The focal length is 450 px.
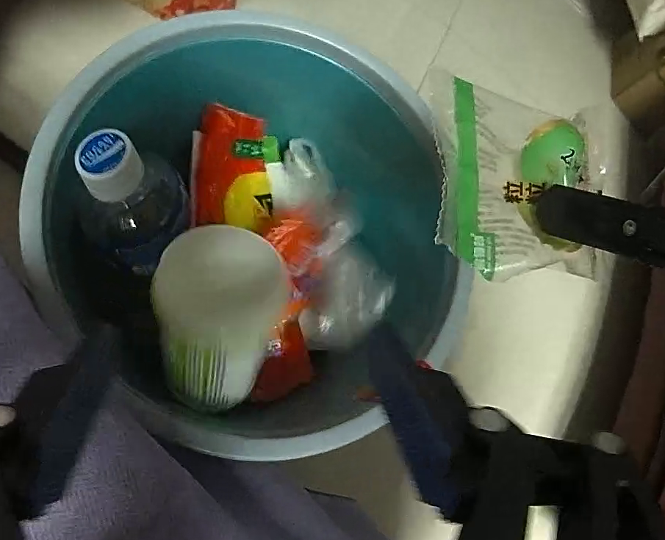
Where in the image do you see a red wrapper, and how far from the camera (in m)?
(234, 173), 0.290 m

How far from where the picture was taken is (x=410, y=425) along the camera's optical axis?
9.4cm

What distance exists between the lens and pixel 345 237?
1.030 feet

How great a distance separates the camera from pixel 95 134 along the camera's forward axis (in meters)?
0.189

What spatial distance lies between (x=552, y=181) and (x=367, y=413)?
0.129 m

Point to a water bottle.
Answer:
(120, 188)

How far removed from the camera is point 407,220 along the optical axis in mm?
291

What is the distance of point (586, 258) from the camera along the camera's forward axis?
0.175m

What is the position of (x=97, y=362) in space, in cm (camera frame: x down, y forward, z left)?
(2.2, 8.9, 5.1)

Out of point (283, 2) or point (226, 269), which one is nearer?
point (226, 269)

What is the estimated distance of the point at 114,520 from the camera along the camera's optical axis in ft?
0.351

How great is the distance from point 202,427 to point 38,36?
760 millimetres

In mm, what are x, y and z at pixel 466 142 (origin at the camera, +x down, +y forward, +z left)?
(-46, 162, -52)

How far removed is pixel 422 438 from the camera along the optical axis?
0.089 m

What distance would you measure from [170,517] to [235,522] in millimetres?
29

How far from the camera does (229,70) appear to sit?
252 millimetres

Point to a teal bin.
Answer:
[126, 90]

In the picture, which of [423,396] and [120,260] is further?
[120,260]

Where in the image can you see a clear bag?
(340, 283)

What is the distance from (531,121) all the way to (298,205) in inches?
7.38

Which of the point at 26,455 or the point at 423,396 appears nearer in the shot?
the point at 26,455
